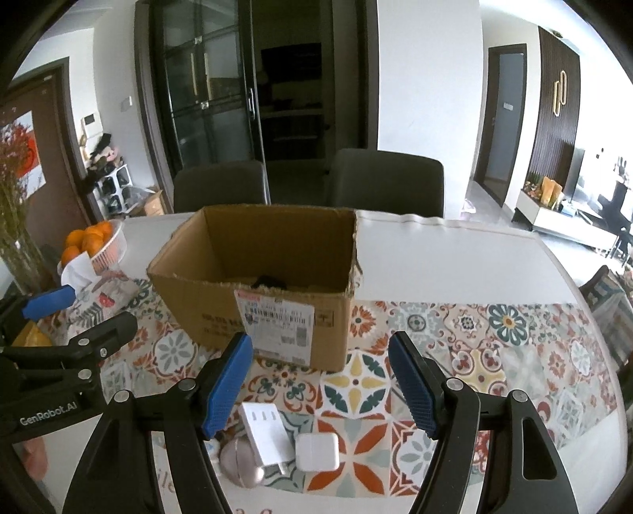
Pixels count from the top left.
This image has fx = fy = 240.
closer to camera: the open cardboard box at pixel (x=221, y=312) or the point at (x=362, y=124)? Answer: Looks like the open cardboard box at pixel (x=221, y=312).
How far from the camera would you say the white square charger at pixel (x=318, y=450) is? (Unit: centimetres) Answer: Close to 20.1 centimetres.
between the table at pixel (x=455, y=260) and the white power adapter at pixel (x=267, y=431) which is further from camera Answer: I think the table.
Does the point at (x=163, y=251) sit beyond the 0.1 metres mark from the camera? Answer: yes
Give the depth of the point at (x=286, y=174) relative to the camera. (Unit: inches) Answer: 108.3 inches from the camera.
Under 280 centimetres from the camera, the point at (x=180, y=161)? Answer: yes
